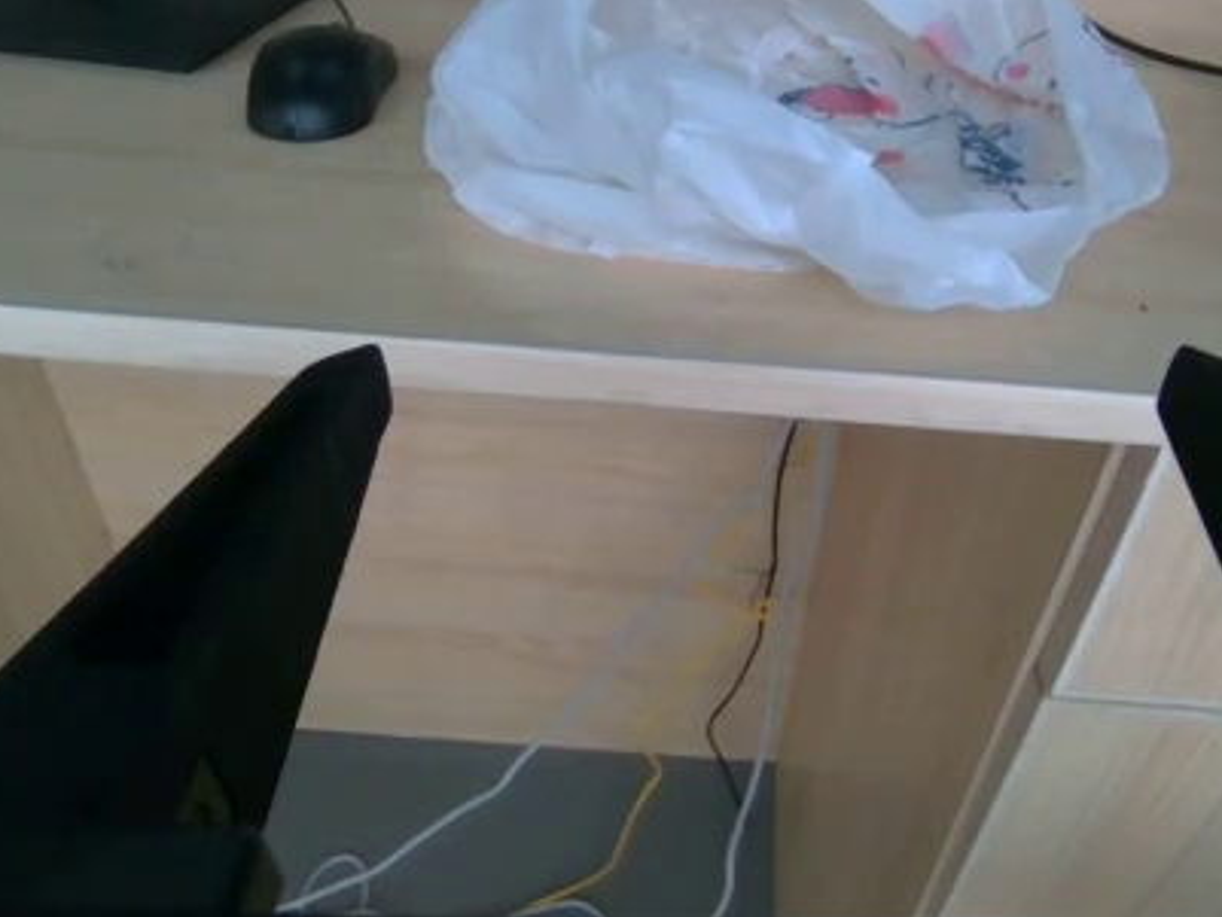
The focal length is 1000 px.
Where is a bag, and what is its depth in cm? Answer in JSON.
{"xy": [772, 62], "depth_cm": 50.0}
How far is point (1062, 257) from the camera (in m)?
0.324
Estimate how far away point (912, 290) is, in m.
0.284
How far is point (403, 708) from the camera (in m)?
1.150
